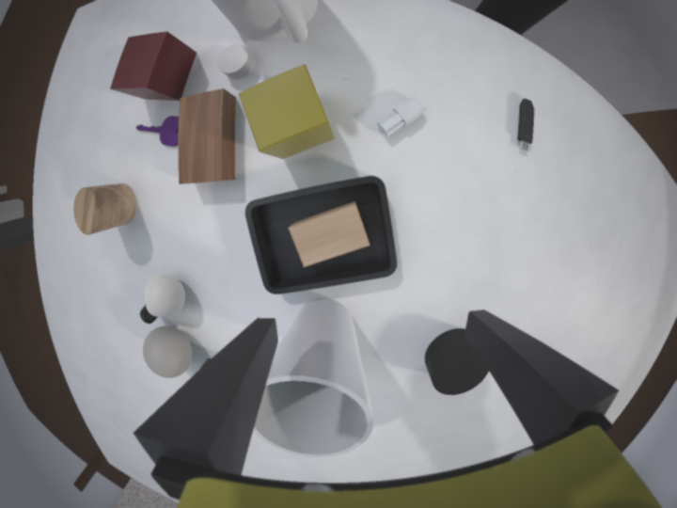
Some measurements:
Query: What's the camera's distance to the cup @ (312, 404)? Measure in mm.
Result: I'd say 161 mm.
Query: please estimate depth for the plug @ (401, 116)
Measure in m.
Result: About 0.162 m.
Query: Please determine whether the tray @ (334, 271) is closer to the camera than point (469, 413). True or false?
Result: True.
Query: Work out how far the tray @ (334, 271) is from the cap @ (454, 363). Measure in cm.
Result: Close to 12.2 cm.
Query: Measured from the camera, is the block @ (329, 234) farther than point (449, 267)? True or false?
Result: False.
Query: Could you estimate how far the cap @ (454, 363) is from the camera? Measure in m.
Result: Close to 0.191 m.
